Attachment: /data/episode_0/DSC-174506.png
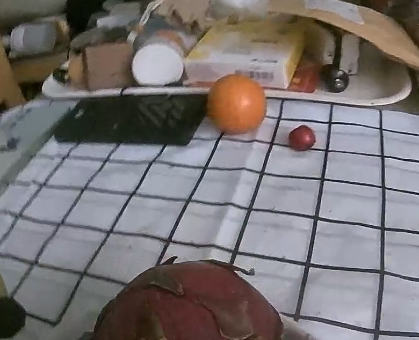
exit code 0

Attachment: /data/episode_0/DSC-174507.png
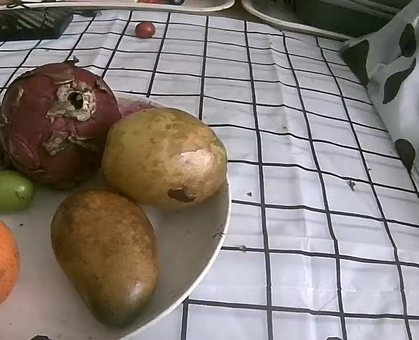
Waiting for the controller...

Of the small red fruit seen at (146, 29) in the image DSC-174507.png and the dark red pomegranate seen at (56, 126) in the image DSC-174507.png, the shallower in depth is the dark red pomegranate.
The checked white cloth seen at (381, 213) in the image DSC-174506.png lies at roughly 10.3 in from the camera.
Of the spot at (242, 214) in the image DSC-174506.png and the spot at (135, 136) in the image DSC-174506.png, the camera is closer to the spot at (242, 214) in the image DSC-174506.png.
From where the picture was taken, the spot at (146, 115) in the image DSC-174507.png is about 7.8 in away.
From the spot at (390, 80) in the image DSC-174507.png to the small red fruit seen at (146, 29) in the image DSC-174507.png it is 10.4 in.
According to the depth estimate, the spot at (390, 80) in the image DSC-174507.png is 14.9 in from the camera.
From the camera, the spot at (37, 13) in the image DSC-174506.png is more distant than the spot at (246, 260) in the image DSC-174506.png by 25.6 in.
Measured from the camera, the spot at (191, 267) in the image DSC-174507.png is 7.5 in away.
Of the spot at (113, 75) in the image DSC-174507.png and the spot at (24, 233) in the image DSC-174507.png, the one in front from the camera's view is the spot at (24, 233) in the image DSC-174507.png.
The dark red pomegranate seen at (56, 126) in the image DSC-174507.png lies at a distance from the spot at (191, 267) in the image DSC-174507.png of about 4.1 in.
